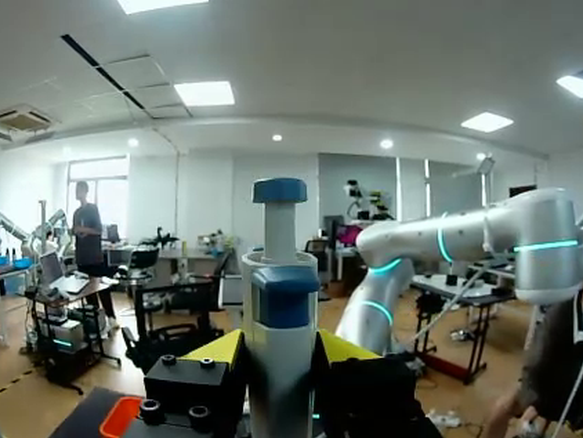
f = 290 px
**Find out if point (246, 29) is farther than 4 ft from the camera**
yes

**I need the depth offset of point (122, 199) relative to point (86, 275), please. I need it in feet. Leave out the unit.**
9.5

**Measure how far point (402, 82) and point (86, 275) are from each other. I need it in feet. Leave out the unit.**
11.5

